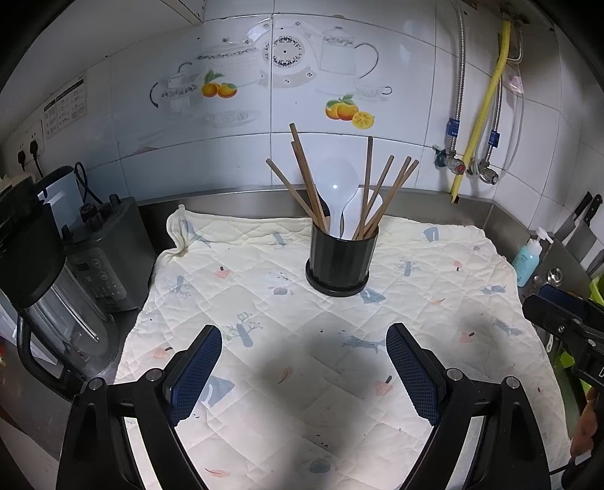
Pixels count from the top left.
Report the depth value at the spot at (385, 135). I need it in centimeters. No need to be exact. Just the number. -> 40
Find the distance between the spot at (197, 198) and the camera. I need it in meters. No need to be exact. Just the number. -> 0.41
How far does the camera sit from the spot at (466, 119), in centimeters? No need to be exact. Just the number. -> 37
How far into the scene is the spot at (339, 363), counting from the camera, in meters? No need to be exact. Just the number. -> 0.29
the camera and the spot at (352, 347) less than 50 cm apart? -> Yes
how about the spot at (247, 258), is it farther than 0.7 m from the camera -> No
